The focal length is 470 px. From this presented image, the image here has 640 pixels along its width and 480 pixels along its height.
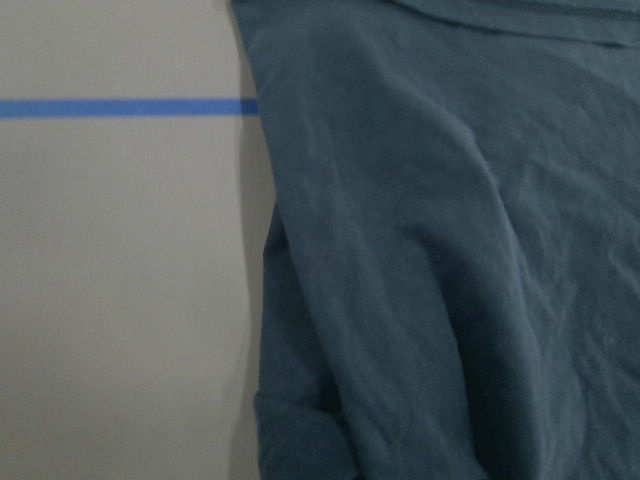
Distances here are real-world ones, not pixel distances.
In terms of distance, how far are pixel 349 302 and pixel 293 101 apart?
0.102m

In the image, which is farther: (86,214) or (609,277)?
(609,277)

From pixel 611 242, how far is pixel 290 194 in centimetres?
16.4

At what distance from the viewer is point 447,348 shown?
19.1 centimetres

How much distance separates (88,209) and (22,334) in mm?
56

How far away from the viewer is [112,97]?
0.220 meters

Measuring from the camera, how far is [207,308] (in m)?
0.196

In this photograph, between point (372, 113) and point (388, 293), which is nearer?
point (388, 293)

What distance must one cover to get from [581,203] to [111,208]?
0.228 meters

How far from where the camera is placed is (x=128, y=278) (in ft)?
0.638

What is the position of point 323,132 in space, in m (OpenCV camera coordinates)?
(0.001, -0.052, 0.218)

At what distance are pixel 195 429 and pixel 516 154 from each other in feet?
0.657

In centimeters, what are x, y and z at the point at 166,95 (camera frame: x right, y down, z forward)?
(-7.5, -7.2, 22.6)

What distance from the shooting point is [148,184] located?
0.209 m

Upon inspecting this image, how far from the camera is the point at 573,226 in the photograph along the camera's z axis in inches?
9.21

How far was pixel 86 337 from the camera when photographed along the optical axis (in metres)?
0.184

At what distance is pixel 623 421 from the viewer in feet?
0.672

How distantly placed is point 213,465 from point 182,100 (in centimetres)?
16.4

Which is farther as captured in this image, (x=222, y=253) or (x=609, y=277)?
(x=609, y=277)

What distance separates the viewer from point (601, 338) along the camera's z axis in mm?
217

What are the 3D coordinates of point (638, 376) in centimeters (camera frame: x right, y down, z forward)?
(14.6, 6.2, 21.3)
